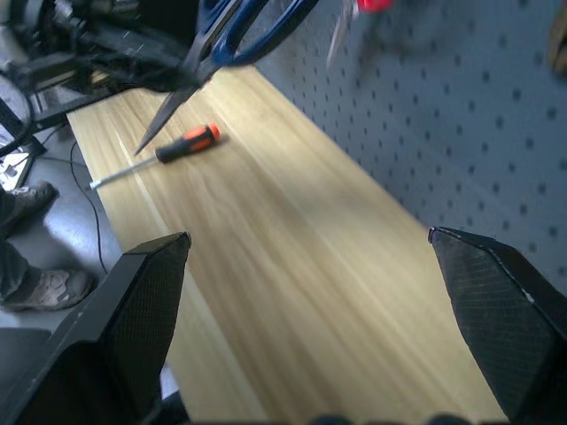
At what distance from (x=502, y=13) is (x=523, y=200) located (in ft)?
0.444

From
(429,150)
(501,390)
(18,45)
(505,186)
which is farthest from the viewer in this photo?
(429,150)

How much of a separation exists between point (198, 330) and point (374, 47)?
1.005ft

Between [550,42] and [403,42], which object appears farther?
[403,42]

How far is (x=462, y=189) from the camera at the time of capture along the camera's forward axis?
1.025 ft

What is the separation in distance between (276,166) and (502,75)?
0.258 m

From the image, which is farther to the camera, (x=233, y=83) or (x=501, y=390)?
(x=233, y=83)

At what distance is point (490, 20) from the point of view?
8.83 inches

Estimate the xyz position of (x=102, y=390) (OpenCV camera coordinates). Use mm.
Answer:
(-32, 32, 62)

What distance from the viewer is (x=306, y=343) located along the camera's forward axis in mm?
307

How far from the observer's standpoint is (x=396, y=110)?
336 mm

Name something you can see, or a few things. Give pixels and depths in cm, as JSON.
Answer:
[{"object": "orange-and-black screwdriver", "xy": [177, 149], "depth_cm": 45.3}]

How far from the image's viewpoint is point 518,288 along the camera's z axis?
2.68 inches

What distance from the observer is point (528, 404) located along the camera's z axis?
0.216 feet

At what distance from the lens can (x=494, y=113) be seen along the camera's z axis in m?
0.252

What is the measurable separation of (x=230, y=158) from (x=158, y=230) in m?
0.131

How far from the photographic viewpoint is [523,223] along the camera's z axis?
0.903 feet

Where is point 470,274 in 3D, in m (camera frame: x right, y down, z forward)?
(0.047, 0.016, 0.084)
